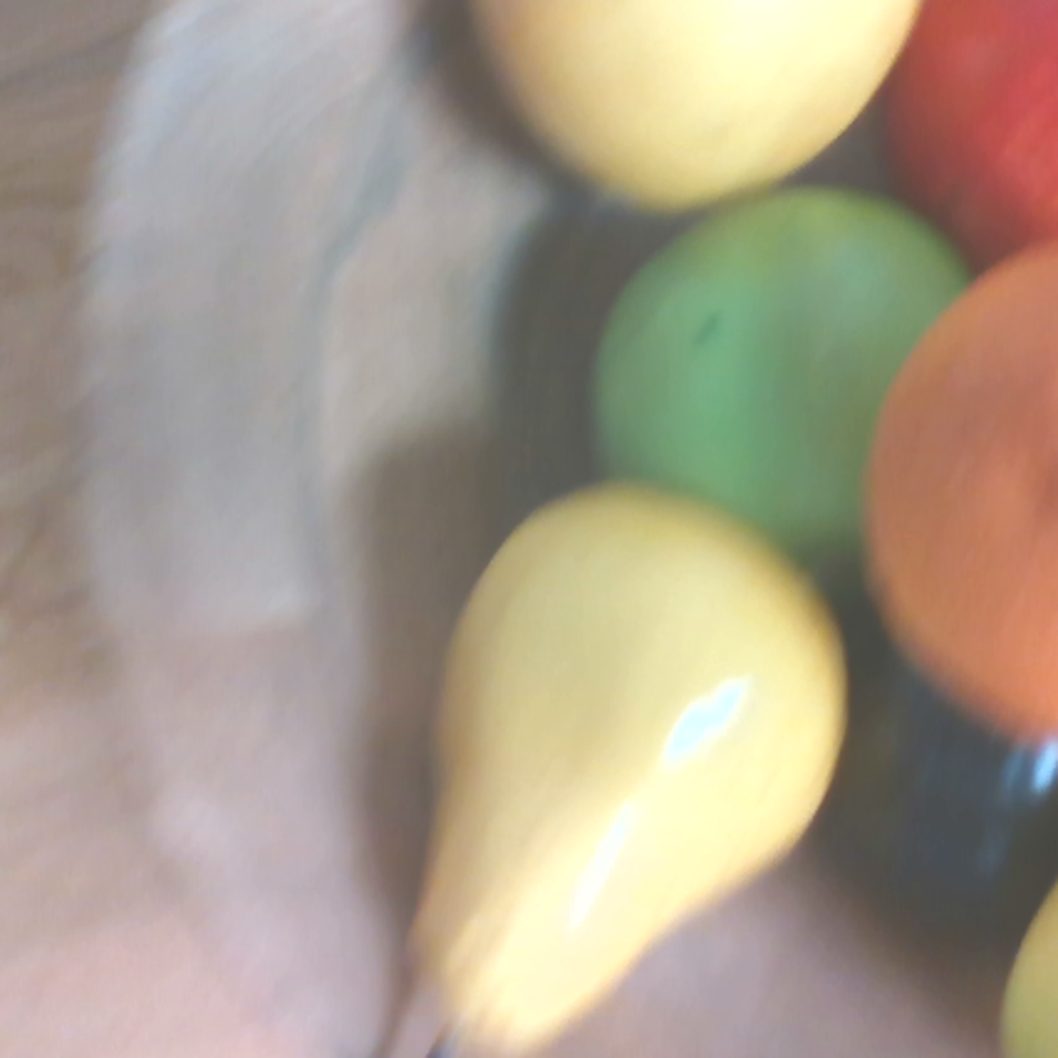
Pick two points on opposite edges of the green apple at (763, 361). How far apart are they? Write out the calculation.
Physical size ≈ 6.2 cm
Edge pixels: (708, 498), (832, 190)
Size in the image = √((832 - 708)² + (498 - 190)²) = 332 px
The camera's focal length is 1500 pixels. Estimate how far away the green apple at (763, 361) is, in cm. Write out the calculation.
Depth = focal length · physical size / size in the image = 1500 · 6.2 / 332 = 28.0 cm
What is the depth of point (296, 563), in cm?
27.5
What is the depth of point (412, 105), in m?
0.290
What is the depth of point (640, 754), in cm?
22.7
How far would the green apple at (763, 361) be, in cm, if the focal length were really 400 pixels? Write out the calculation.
Depth = focal length · physical size / size in the image = 400 · 6.2 / 332 = 7.5 cm
